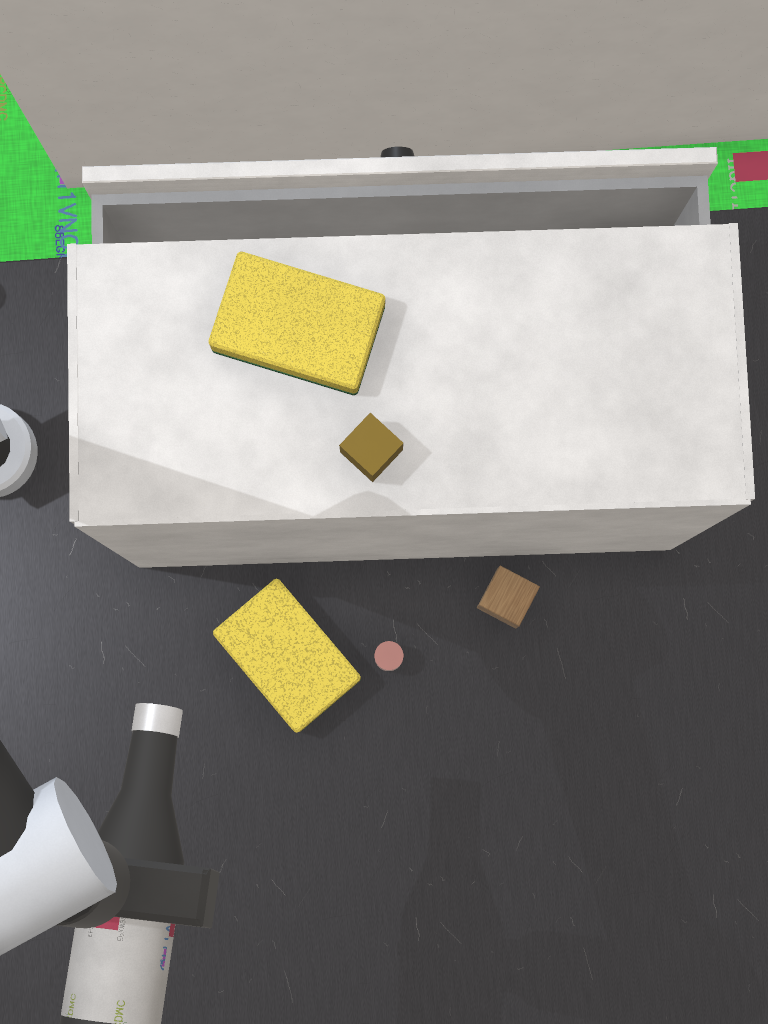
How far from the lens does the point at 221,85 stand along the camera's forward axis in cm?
195.3

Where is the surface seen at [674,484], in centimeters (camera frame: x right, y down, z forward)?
(19.8, -1.9, 110.5)

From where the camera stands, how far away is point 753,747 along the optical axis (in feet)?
4.545

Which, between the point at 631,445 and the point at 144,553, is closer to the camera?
the point at 631,445

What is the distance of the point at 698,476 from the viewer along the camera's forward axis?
3.628 feet

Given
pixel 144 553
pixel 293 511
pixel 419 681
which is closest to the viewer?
pixel 293 511

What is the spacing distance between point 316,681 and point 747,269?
1.726 ft

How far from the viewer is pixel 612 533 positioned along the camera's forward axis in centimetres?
125.8

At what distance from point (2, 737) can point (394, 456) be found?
0.497 meters

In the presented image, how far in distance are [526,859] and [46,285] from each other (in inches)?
25.56

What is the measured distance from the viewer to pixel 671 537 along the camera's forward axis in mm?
1302

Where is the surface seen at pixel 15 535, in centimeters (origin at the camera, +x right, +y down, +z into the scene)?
(-31.9, 2.0, 140.5)

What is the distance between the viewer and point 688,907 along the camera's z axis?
136.8 cm

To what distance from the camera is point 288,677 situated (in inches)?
53.17

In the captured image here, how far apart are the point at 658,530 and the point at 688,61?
0.945 meters

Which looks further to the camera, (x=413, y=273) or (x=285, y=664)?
(x=285, y=664)

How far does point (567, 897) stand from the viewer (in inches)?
53.89

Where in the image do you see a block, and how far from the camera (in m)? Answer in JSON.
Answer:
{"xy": [371, 447], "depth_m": 1.077}
